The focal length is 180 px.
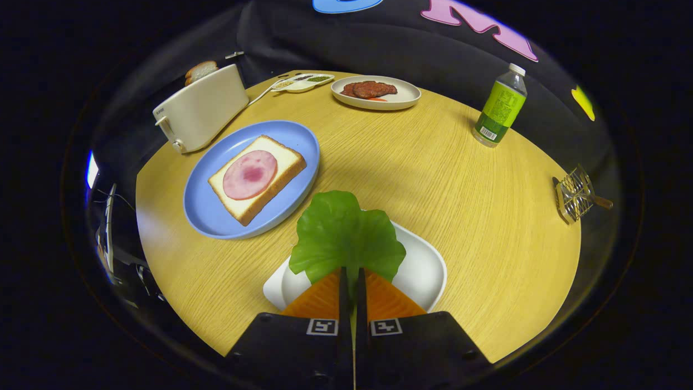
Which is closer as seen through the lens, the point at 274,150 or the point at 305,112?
the point at 274,150

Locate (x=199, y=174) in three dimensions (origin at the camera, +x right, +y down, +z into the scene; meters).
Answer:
(-0.230, -0.039, 0.215)

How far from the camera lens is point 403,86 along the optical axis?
360mm

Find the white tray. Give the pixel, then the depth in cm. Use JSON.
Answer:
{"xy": [426, 271], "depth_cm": 14.8}

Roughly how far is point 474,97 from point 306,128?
50.1cm

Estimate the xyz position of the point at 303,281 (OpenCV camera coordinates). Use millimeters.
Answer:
(-41, 91, 149)

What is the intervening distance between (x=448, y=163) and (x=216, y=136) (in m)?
0.451

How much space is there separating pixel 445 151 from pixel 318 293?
0.271 meters

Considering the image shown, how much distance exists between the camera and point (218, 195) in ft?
0.633

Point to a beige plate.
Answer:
[403,98]

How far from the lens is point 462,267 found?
149 millimetres

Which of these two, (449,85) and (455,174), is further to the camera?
(449,85)

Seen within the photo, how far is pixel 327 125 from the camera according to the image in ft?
0.957

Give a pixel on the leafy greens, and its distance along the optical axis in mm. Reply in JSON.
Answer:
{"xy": [344, 235], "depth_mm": 153}

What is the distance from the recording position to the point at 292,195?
205 millimetres

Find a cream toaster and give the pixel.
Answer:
[203, 109]

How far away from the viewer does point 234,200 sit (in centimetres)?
18.6

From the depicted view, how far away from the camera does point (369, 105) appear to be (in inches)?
11.63

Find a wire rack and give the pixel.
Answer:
(574, 193)

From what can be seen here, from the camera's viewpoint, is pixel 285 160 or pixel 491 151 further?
pixel 491 151

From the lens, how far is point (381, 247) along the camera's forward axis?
14.6 cm

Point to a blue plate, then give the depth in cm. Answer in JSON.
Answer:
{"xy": [209, 216], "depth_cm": 19.2}

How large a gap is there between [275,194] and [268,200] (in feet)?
0.040
